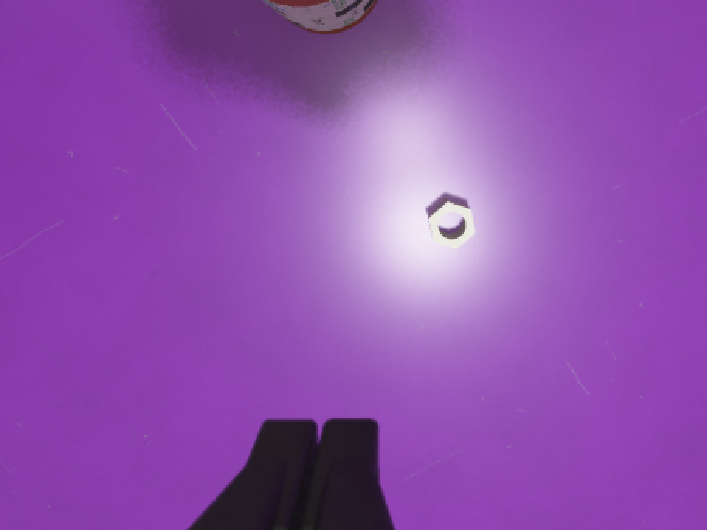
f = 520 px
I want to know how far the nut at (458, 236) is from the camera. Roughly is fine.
12 inches

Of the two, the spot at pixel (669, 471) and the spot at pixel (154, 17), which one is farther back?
the spot at pixel (669, 471)

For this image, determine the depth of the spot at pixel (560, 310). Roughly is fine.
13 inches

